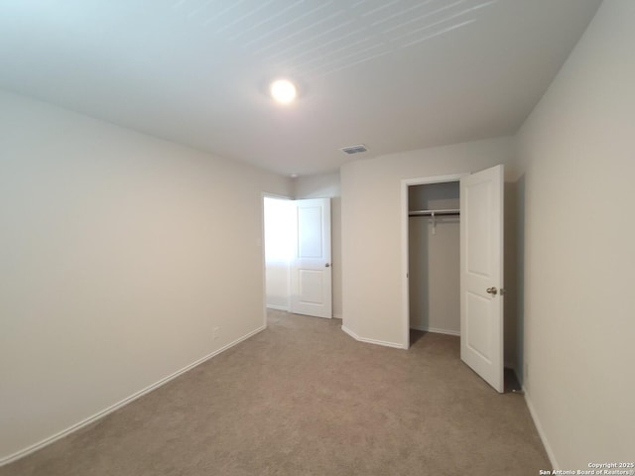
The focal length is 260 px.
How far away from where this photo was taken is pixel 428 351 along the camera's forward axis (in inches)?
124

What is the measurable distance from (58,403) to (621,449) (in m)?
3.24

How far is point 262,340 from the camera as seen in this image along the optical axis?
3.57m

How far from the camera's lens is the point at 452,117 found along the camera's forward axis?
2219mm

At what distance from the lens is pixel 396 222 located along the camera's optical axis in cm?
324

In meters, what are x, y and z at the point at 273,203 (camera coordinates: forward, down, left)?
(4.95, -0.65, 0.84)

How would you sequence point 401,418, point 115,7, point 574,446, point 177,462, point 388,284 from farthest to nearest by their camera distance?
point 388,284
point 401,418
point 177,462
point 574,446
point 115,7

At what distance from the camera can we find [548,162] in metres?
1.74

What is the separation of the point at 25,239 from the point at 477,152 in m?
4.04

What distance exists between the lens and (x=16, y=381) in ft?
5.69

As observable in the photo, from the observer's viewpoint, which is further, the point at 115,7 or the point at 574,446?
the point at 574,446

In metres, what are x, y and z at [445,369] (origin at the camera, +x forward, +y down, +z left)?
(2.74, 1.39, -1.36)

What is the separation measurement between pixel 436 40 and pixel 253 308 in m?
3.58

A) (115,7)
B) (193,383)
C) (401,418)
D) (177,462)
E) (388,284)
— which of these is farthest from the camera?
(388,284)

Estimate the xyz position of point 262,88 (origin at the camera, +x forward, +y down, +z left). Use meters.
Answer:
(1.71, -0.99, 0.36)

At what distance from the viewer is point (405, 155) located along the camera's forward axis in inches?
125

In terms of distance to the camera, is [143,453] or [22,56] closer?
[22,56]

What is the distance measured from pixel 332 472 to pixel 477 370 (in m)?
1.85

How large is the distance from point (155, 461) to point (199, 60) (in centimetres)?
249

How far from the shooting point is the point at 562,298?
4.97ft

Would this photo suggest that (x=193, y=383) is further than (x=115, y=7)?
Yes

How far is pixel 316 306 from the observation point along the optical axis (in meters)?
4.53

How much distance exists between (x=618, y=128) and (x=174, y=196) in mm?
3187
